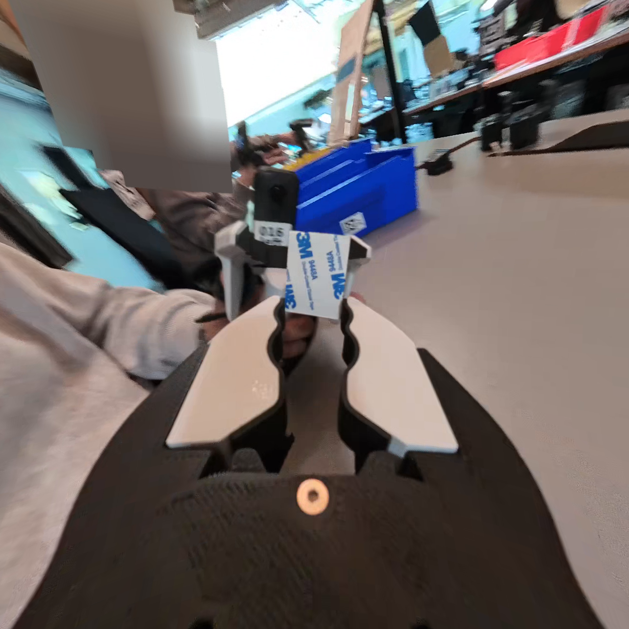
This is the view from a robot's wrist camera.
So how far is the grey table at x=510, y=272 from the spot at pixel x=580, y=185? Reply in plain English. Close to 203 millimetres.
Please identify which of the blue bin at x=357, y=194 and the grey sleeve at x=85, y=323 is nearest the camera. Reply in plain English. Going with the grey sleeve.
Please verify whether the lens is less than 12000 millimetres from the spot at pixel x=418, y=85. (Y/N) Y
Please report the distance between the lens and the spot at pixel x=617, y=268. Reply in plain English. That's 222 millimetres.
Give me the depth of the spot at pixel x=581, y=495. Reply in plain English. It's about 129 millimetres away.
